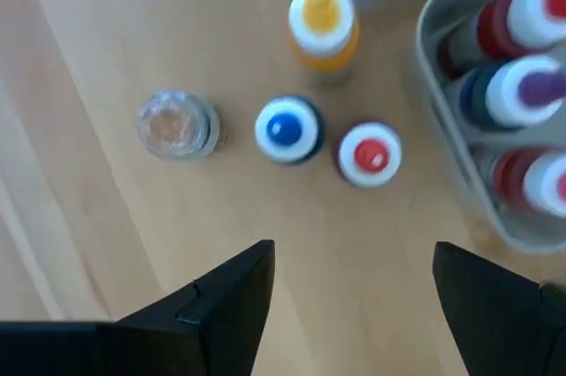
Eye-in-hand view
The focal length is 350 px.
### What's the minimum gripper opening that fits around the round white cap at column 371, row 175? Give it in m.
Maybe 0.028m.

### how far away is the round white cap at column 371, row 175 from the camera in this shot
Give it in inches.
It's roughly 6.0in from the lens.

